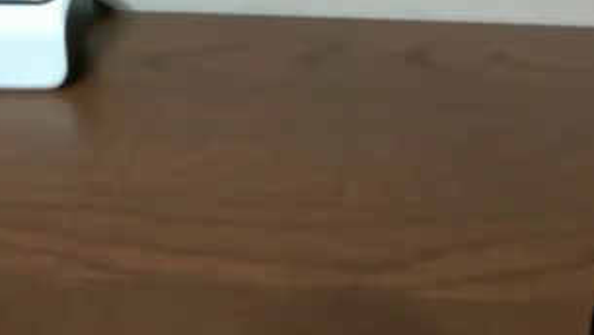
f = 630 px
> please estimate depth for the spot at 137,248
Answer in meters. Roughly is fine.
Close to 0.34 meters.
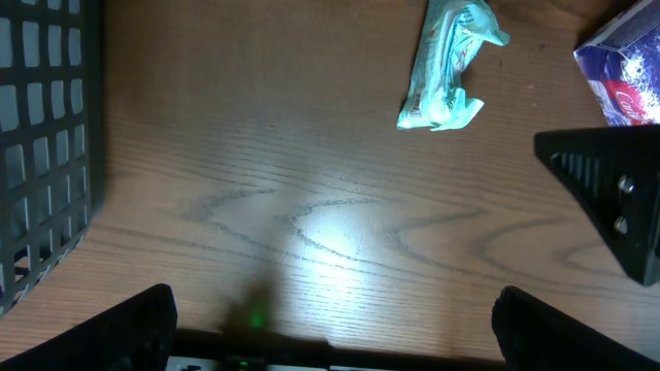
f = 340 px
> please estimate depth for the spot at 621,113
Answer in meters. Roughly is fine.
Close to 0.29 meters.
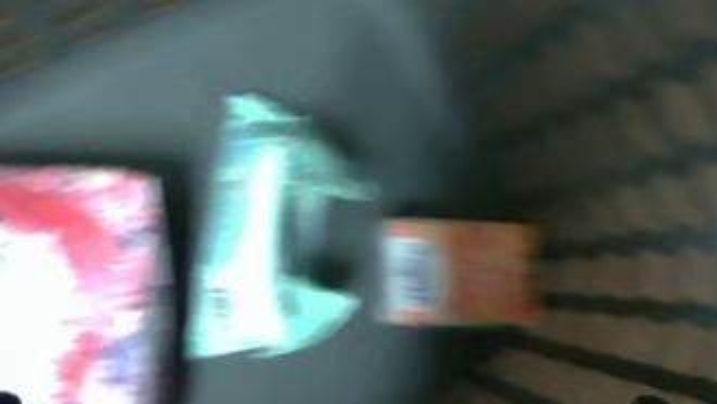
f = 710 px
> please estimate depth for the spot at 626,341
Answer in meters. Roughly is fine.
Close to 0.32 meters.
